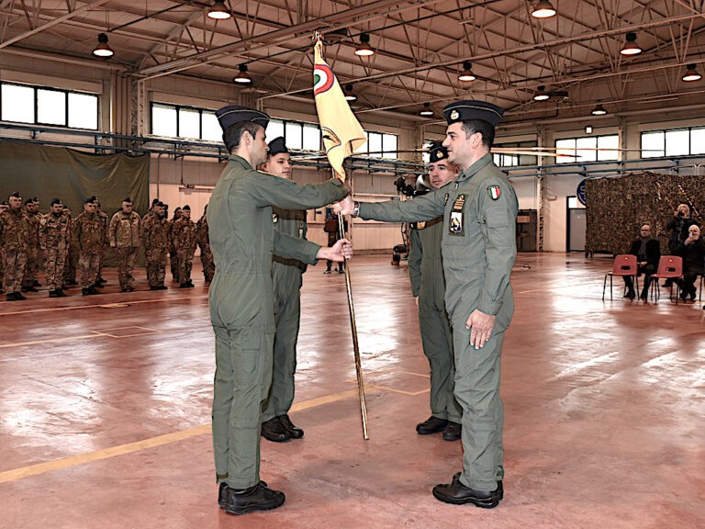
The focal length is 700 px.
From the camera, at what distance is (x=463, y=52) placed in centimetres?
2345

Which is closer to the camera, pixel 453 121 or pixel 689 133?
pixel 453 121

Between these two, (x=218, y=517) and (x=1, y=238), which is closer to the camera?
(x=218, y=517)

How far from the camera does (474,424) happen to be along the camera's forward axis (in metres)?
3.43

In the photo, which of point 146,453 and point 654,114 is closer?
point 146,453

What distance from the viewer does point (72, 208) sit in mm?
19312

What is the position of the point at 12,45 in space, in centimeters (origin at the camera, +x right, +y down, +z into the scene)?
(-889, -572, 1819)

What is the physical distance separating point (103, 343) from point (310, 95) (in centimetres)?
2012

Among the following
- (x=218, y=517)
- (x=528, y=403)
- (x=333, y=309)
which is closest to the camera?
(x=218, y=517)

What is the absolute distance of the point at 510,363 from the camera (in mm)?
6883

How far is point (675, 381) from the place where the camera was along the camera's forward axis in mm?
6129

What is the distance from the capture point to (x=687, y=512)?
3275mm

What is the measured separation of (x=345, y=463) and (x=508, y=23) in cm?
2025

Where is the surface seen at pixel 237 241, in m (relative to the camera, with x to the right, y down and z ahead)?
(-0.56, -0.11, 3.36)

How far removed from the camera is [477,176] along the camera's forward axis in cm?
356

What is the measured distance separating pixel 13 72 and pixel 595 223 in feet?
67.6

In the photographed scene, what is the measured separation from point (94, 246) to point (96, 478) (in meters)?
10.9

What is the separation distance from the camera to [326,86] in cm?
429

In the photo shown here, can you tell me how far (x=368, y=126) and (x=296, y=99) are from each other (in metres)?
4.40

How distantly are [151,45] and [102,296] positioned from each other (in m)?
10.1

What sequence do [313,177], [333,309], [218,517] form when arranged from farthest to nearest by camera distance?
[313,177], [333,309], [218,517]

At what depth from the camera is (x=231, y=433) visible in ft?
10.9

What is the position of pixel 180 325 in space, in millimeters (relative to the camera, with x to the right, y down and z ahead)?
(-2338, 829, 9453)
